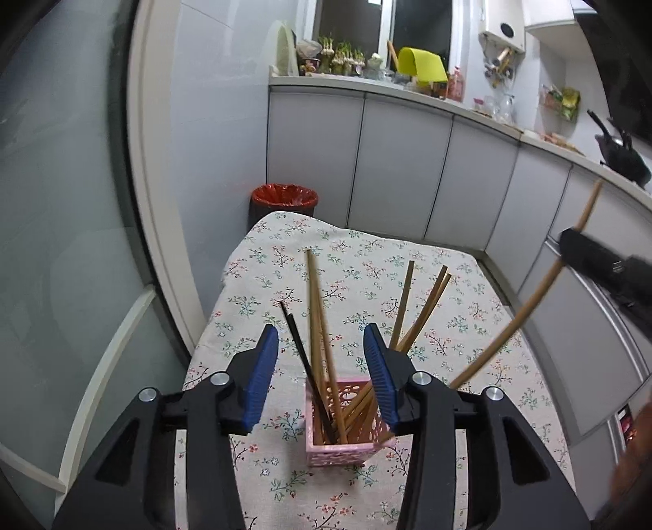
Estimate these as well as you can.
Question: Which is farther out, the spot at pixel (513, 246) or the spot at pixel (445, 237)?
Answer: Looks like the spot at pixel (445, 237).

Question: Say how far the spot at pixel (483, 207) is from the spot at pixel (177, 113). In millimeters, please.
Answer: Somewhere around 1303 mm.

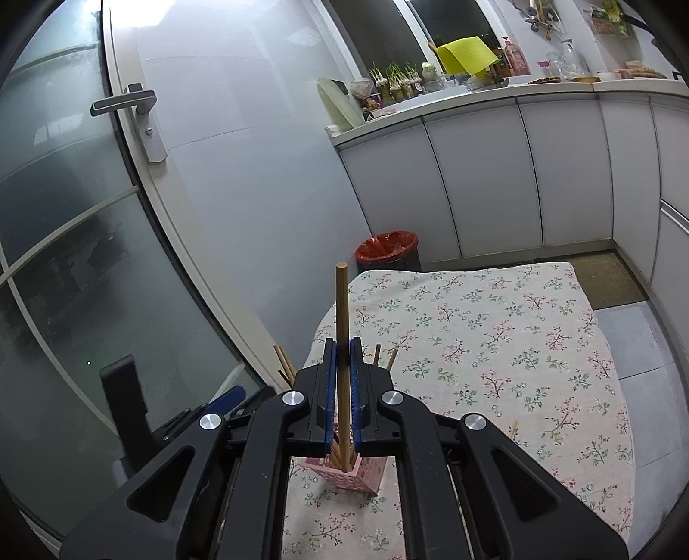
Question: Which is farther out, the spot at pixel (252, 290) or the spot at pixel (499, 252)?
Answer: Looks like the spot at pixel (499, 252).

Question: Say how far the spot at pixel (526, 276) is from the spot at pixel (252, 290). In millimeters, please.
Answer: Somewhere around 674 mm.

